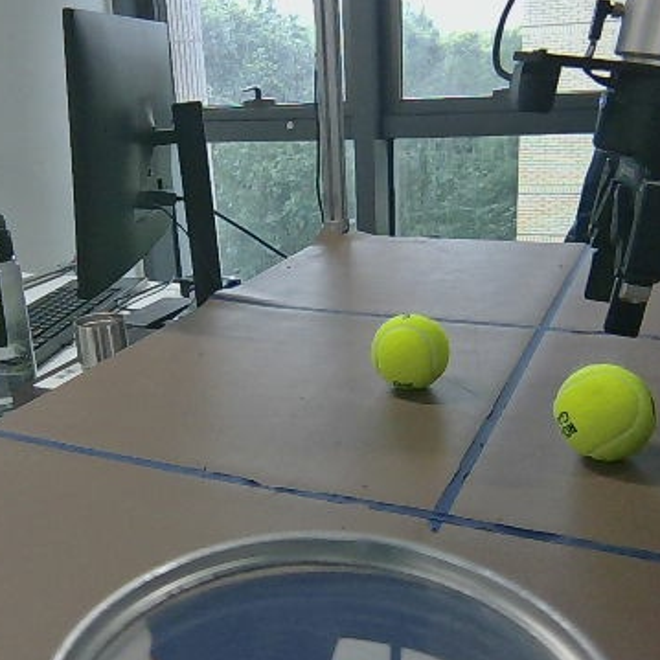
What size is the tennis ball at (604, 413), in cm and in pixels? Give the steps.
Real span ≈ 6.7 cm
Opposite edges: (604, 364), (604, 460)
Span in pixels = 460 - 364 = 96 px
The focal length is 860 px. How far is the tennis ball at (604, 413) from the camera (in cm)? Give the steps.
Distance from the camera = focal length · real span / span in pixels = 860 · 6.7 / 96 = 60.0 cm
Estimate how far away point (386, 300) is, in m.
1.035
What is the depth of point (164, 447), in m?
0.678
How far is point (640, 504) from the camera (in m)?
0.552
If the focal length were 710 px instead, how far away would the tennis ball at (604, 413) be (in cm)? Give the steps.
Distance from the camera = focal length · real span / span in pixels = 710 · 6.7 / 96 = 49.6 cm
